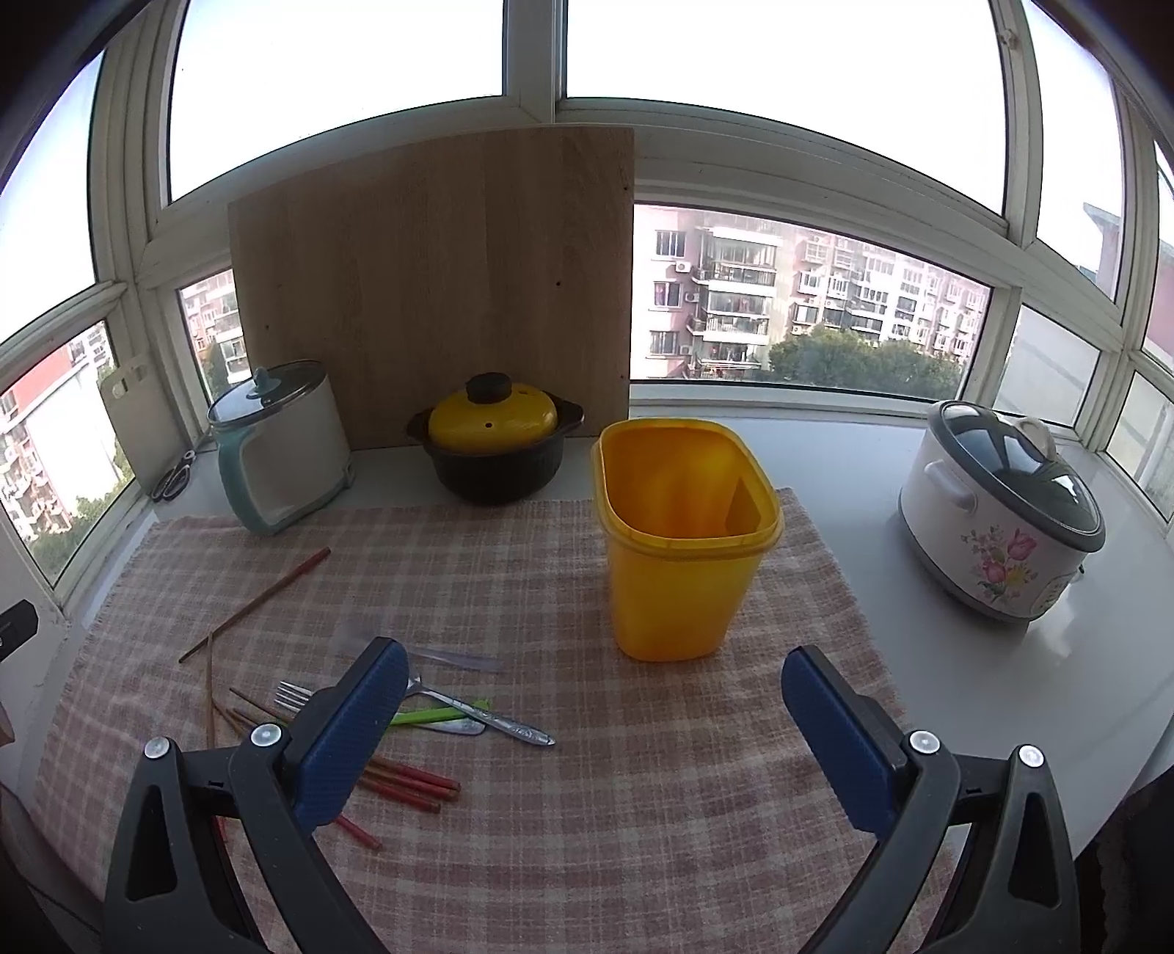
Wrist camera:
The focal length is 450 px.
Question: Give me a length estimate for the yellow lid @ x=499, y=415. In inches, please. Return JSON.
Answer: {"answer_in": 5.5}

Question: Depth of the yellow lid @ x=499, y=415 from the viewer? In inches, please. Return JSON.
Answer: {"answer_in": 17.8}

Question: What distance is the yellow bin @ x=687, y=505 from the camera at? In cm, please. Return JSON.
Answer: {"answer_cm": 39.3}

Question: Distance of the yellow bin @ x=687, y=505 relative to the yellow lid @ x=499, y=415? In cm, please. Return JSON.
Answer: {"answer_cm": 21.0}

